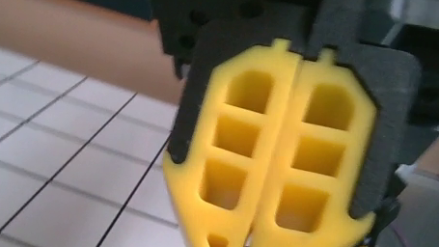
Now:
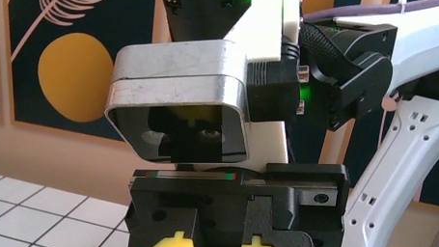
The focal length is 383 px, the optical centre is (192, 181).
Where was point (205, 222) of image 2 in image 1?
moved
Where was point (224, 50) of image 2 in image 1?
out of view
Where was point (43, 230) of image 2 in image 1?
[38, 107]
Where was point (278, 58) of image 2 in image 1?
moved
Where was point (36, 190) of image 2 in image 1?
[28, 64]
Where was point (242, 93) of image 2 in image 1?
out of view
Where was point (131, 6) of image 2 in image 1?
out of view
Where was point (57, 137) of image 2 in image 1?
[52, 4]
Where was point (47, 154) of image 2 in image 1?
[41, 24]
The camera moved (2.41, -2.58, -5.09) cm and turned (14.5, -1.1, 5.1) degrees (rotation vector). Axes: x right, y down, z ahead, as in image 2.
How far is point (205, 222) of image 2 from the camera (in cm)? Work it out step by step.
In image 1: it moved, so can't triangulate
Depth by eye ≈ 16.9 cm
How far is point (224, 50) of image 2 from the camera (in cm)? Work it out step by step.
In image 1: out of view, so can't triangulate
Depth by eye ≈ 11.0 cm
